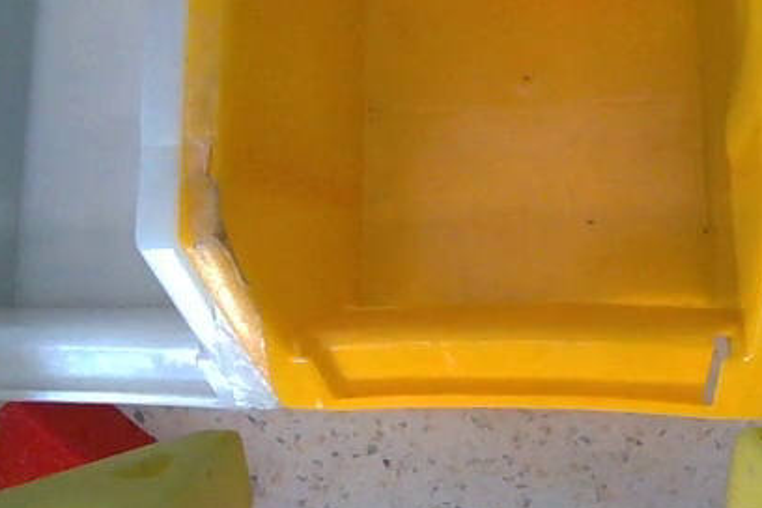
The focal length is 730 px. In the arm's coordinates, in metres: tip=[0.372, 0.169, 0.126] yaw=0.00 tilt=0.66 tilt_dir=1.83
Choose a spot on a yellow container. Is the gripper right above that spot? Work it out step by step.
Yellow container: at (529, 366)
Going straight down, the gripper lands at: (552, 402)
Offset right in the image ≈ -0.005 m
Offset up in the image ≈ 0.008 m
Image right, in the arm's axes = (cos(yaw), sin(yaw)) = (cos(0.00), sin(0.00)) = (1.000, 0.000)
Image up, in the arm's axes = (-sin(yaw), cos(yaw)) = (0.000, 1.000)
Move = offset right · image right + offset up · image up = -0.005 · (1.000, 0.000) + 0.008 · (0.000, 1.000) = (-0.005, 0.008) m
New position = tip + move = (0.372, 0.169) + (-0.005, 0.008) = (0.367, 0.177) m
Distance to move = √((-0.005)² + 0.008²) = 0.009 m
Lined up (within 0.02 m)? 0.009 < 0.02, so yes
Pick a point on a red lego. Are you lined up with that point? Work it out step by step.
Red lego: at (45, 441)
Going straight down, the gripper lands at: (552, 402)
Offset right in the image ≈ -0.140 m
Offset up in the image ≈ -0.013 m
Image right, in the arm's axes = (cos(yaw), sin(yaw)) = (cos(0.00), sin(0.00)) = (1.000, 0.000)
Image up, in the arm's axes = (-sin(yaw), cos(yaw)) = (0.000, 1.000)
Move = offset right · image right + offset up · image up = -0.140 · (1.000, 0.000) + (-0.013) · (0.000, 1.000) = (-0.140, -0.013) m
New position = tip + move = (0.372, 0.169) + (-0.140, -0.013) = (0.232, 0.156) m
Distance to move = √((-0.140)² + (-0.013)²) = 0.141 m
Lined up (within 0.02 m)? 0.141 ≥ 0.02, so no
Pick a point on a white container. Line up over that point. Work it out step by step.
White container: at (83, 114)
Going straight down, the gripper lands at: (552, 402)
Offset right in the image ≈ -0.157 m
Offset up in the image ≈ 0.087 m
Image right, in the arm's axes = (cos(yaw), sin(yaw)) = (cos(0.00), sin(0.00)) = (1.000, 0.000)
Image up, in the arm's axes = (-sin(yaw), cos(yaw)) = (0.000, 1.000)
Move = offset right · image right + offset up · image up = -0.157 · (1.000, 0.000) + 0.087 · (0.000, 1.000) = (-0.157, 0.087) m
New position = tip + move = (0.372, 0.169) + (-0.157, 0.087) = (0.215, 0.256) m
Distance to move = √((-0.157)² + 0.087²) = 0.179 m
Lined up before the move (within 0.02 m)? 0.179 ≥ 0.02, so no
